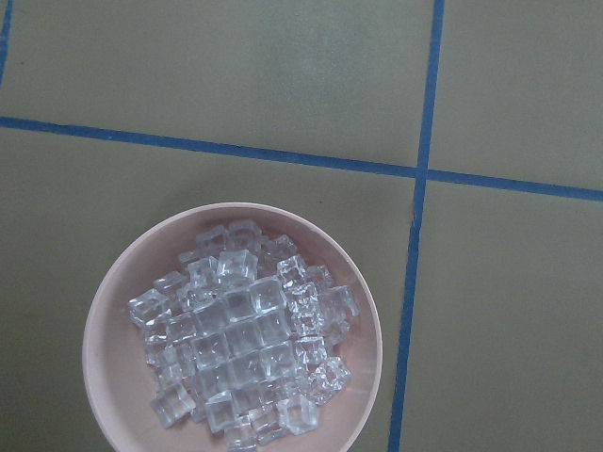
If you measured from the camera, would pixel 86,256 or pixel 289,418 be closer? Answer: pixel 289,418
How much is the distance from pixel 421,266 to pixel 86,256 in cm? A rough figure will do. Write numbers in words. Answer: thirty-one centimetres
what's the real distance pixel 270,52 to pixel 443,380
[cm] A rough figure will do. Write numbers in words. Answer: thirty-four centimetres
